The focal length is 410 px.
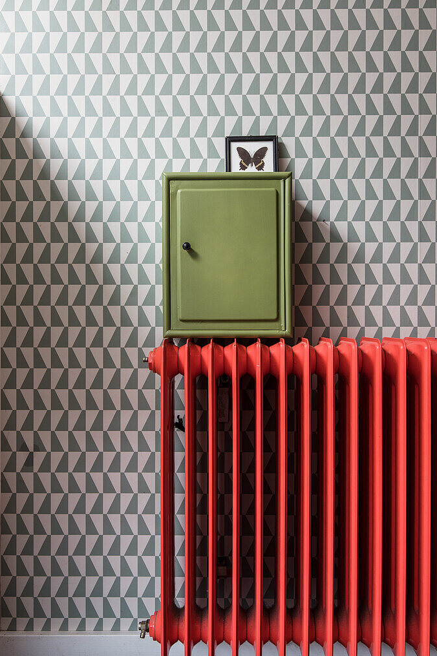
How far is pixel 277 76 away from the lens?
109cm

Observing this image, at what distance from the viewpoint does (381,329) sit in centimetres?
110

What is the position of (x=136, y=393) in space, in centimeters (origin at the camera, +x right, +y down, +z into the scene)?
(-22, 17, 110)

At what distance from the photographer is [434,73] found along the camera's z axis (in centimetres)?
110

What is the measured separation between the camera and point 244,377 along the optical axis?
1100mm

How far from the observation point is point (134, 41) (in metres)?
1.10

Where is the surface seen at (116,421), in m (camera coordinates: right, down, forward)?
(-0.27, 0.25, 1.10)

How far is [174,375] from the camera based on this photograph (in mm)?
905

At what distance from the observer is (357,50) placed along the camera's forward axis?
1093mm

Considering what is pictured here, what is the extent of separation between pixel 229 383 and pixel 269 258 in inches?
14.0

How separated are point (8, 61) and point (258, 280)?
0.91 meters

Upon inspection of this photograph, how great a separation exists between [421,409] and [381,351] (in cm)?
15

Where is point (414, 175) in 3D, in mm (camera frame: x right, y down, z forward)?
(516, -402, 1097)

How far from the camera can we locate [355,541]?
864mm

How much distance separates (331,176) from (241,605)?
3.78 feet

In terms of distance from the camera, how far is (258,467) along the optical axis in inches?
34.1

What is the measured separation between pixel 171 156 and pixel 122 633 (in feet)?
4.12

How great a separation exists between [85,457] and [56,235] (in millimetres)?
599
